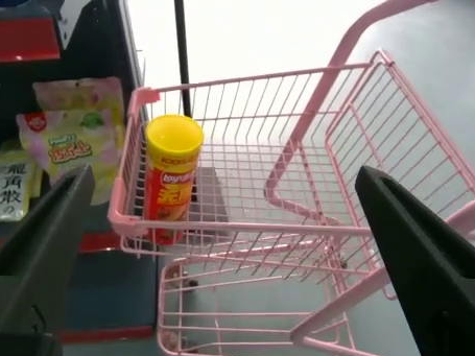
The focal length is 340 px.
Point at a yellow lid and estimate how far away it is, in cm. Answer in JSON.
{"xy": [173, 132], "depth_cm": 39.5}
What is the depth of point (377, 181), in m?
0.11
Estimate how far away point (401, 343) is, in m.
1.00
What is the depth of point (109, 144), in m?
0.63
